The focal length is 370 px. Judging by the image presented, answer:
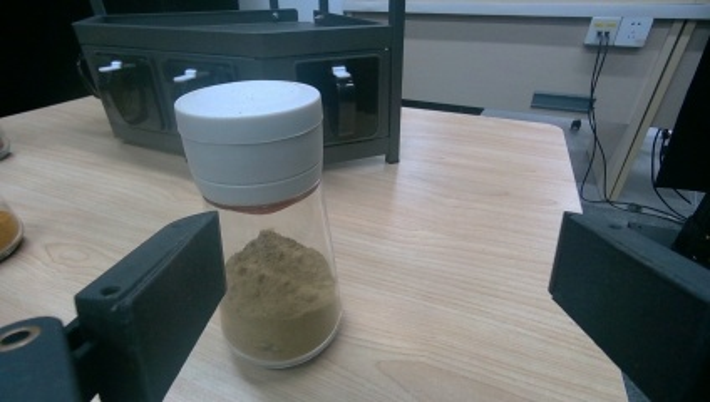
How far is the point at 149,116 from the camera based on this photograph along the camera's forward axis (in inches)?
17.05

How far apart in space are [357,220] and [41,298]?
0.763 feet

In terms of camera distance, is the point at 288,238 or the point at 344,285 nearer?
the point at 288,238

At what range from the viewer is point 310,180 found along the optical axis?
0.146m

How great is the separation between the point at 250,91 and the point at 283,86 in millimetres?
14

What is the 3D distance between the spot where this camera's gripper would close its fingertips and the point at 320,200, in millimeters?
55

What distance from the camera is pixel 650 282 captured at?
68 mm

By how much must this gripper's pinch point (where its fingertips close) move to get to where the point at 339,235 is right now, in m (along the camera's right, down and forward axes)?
(-0.022, 0.021, 0.191)

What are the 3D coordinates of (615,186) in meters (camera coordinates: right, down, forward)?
(1.164, -0.068, 1.617)

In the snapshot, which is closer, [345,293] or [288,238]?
[288,238]

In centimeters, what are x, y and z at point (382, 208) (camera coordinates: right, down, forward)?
(2.6, 0.6, 34.1)

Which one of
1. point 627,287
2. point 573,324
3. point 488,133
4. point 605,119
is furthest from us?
point 605,119

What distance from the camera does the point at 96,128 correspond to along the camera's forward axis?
0.571 metres

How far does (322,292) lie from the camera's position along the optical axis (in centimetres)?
17.6

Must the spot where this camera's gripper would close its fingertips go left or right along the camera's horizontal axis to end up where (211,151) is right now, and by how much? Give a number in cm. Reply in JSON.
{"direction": "left", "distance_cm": 5.9}

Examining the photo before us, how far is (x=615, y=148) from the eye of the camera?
5.220ft

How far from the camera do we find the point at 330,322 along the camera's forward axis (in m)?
0.190

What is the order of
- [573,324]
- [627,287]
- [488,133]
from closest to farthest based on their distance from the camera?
1. [627,287]
2. [573,324]
3. [488,133]

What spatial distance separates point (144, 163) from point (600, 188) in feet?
6.098

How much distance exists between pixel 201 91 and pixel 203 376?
143 millimetres

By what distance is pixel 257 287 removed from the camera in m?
0.160

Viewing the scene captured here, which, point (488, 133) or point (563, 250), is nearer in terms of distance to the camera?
point (563, 250)

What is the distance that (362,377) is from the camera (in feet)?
0.615

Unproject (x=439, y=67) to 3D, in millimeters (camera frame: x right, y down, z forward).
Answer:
(401, -632, 1717)

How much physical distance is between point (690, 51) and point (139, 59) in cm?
178.8

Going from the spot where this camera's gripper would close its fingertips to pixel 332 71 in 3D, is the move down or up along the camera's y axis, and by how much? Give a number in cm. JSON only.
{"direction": "up", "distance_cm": 12.8}

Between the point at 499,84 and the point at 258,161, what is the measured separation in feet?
5.733
